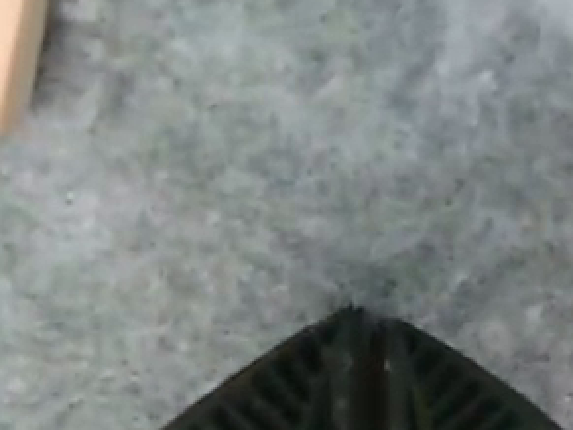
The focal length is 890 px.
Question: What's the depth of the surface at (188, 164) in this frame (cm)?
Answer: 11.4 centimeters

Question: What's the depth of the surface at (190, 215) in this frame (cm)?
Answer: 11.6 centimeters

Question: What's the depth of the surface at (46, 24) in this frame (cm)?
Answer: 11.1 centimeters

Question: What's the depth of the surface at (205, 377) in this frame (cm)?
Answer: 12.2 centimeters

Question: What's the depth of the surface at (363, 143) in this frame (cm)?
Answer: 11.2 centimeters

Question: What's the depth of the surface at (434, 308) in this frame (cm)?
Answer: 11.7 centimeters

